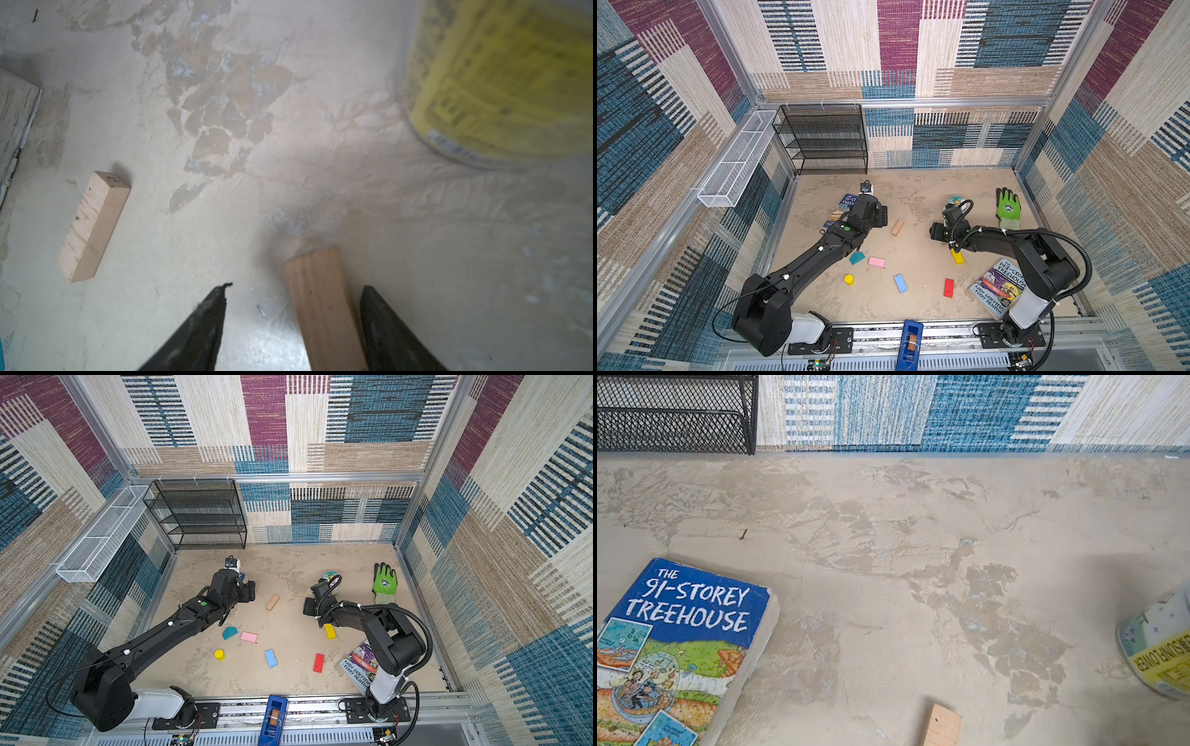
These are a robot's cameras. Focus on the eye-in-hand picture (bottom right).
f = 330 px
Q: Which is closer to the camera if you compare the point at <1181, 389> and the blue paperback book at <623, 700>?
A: the blue paperback book at <623, 700>
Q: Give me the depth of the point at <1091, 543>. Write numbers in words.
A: forty-five centimetres
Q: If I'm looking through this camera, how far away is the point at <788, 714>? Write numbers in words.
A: twenty-six centimetres
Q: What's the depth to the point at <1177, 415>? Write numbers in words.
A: fifty-nine centimetres
